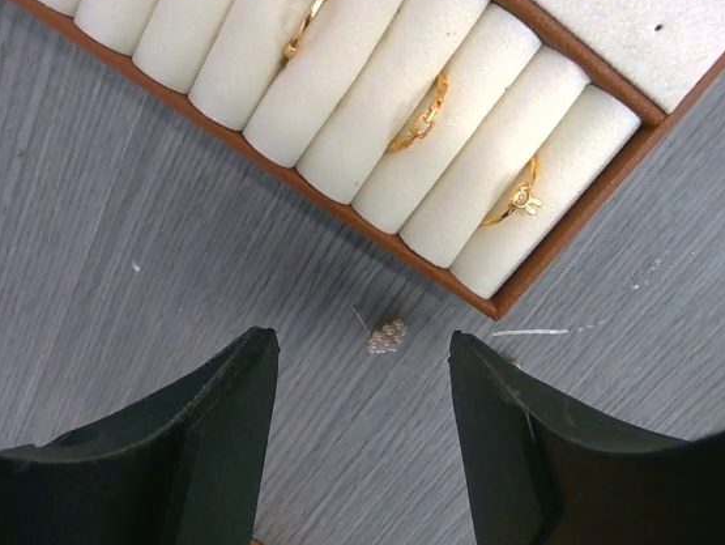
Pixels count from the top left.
Q: Along the viewing direction, how far away is the spot at column 186, row 537?
A: around 7.5 centimeters
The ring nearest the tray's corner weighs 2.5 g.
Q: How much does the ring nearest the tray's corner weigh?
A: 2.5 g
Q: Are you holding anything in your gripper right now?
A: No, your gripper is open and not holding anything.
Q: Range to the tiny pearl-cluster stud at column 388, row 336?
A: around 15.5 centimeters
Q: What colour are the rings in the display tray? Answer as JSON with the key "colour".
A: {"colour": "gold"}
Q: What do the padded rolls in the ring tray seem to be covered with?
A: They seem to be covered with a soft, velvety fabric.
